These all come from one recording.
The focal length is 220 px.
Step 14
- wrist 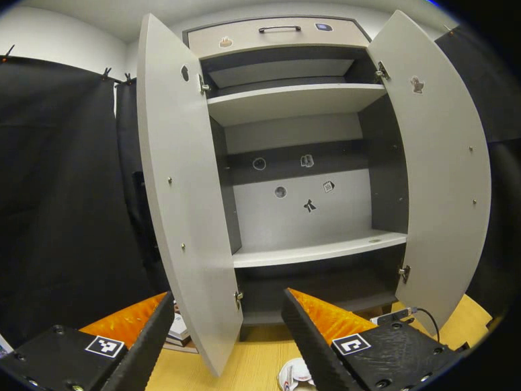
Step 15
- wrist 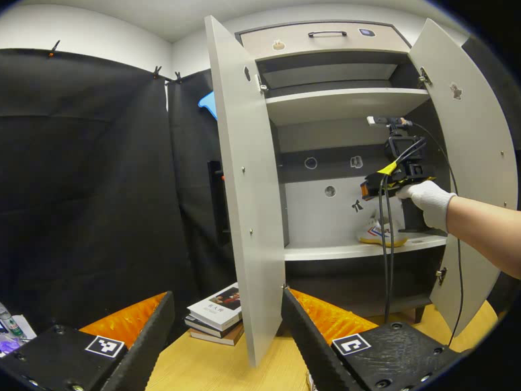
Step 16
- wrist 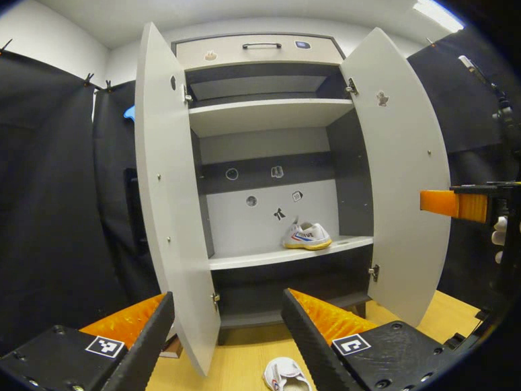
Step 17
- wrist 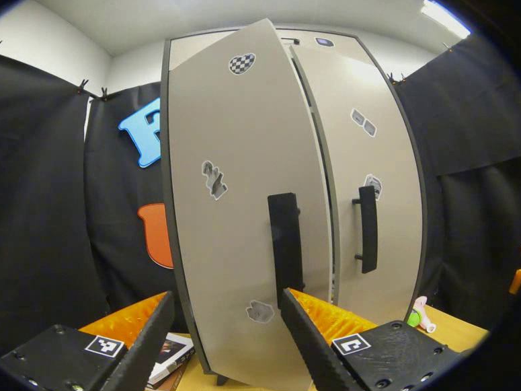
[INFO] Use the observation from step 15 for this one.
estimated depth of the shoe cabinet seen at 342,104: 0.50 m.
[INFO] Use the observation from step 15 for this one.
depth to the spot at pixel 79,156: 0.56 m.
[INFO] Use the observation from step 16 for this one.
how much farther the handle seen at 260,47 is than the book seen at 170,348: 0.08 m.
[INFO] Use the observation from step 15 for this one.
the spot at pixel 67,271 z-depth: 0.47 m.
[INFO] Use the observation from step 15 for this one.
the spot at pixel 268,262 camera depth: 0.35 m.
